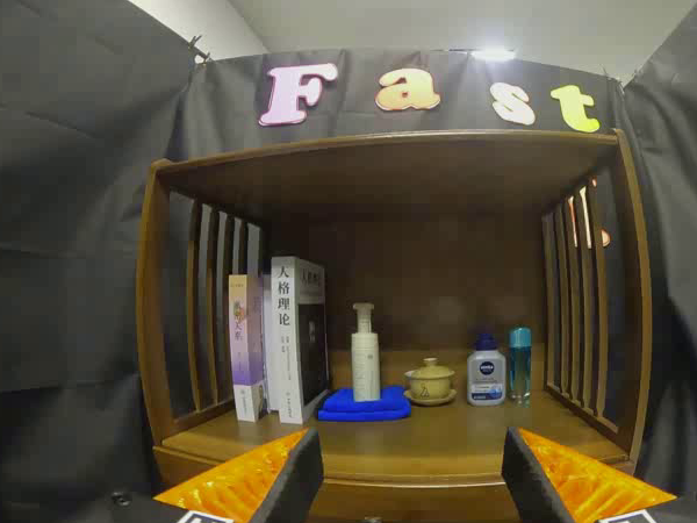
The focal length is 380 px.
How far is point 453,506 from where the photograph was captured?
287mm

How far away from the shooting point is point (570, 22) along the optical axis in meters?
1.875

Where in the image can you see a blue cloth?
(352, 410)

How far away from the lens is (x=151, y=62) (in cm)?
113.0

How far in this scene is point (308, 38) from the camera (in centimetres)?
264.4

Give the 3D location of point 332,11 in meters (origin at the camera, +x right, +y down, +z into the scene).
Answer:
(-0.250, -2.261, 2.384)

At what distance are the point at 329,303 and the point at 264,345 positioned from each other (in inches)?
7.74

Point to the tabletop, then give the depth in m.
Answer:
(411, 443), 0.405 m

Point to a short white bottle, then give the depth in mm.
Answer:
[486,373], 535 mm

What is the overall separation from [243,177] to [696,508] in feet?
1.697

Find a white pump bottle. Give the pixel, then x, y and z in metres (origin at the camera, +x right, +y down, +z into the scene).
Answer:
(365, 353), at (0.023, 0.164, 0.578)

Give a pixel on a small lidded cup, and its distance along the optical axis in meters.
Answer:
(430, 380), 0.551 meters

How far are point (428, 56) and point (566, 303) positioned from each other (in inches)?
59.47

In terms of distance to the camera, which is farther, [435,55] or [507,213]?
[435,55]

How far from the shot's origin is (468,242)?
66.9 cm

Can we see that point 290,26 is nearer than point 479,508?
No

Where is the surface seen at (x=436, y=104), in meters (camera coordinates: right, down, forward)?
(0.321, -0.731, 1.380)

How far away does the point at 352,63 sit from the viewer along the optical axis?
4.999 feet

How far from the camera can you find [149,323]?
401 millimetres

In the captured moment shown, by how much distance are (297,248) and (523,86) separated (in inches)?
52.10

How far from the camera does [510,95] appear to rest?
4.390ft

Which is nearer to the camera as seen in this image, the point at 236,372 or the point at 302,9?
the point at 236,372
